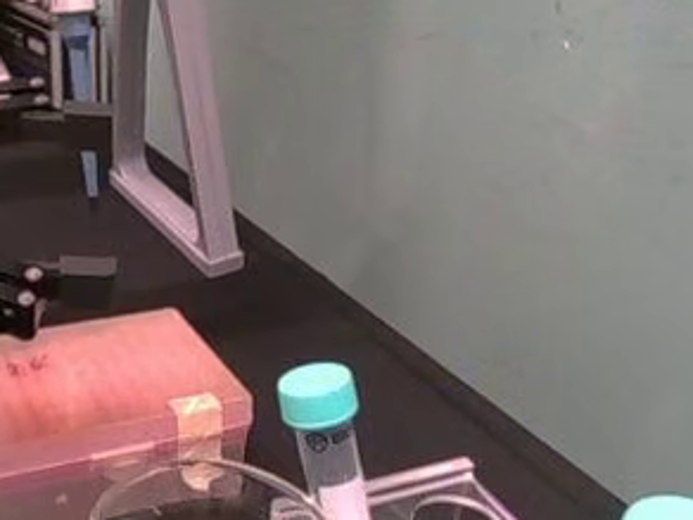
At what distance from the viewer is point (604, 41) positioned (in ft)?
2.841

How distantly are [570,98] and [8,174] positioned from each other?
1.667 feet

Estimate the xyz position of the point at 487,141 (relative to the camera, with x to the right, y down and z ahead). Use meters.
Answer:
(0.138, -0.119, 0.997)

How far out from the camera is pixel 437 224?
108.0 cm

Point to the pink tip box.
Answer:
[77,421]

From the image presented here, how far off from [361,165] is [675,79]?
43.4 cm

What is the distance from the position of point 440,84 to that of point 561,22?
16.9 cm

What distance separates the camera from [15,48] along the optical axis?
168.3cm

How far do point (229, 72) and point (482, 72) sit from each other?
52.1cm

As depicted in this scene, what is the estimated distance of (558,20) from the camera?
0.902m

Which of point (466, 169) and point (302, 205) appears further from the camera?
point (302, 205)

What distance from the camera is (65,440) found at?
0.338m

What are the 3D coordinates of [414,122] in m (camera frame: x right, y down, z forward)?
(0.071, -0.152, 1.084)

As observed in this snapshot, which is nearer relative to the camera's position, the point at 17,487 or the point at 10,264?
the point at 10,264

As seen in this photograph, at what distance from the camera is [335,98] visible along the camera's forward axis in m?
1.194

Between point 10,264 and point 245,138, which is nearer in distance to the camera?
point 10,264

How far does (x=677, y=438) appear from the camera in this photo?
0.873m

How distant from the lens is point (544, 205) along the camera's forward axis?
3.115ft
